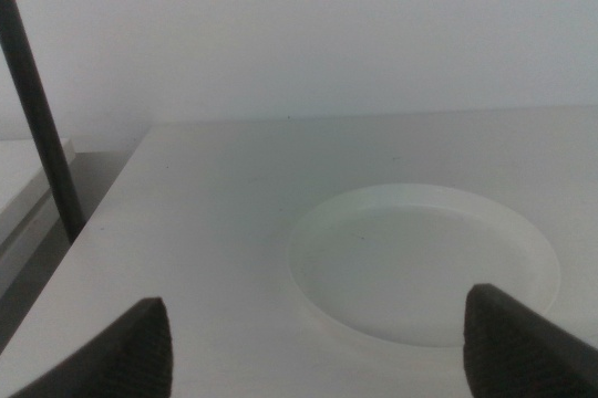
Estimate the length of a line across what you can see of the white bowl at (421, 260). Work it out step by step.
Real size ~ 18.8 cm
Edge pixels: (289, 246), (558, 284)
Size in the image = sqrt((558 - 289)**2 + (284 - 246)**2) = 272 px
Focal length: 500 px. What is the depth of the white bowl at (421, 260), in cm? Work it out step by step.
Distance = focal length * real size / size in the image = 500 * 18.8 / 272 = 34.6 cm
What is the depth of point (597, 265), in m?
0.363
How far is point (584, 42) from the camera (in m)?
0.576
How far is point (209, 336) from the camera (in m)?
0.321
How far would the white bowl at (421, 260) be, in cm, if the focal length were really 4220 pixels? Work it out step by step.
Distance = focal length * real size / size in the image = 4220 * 18.8 / 272 = 291.7 cm
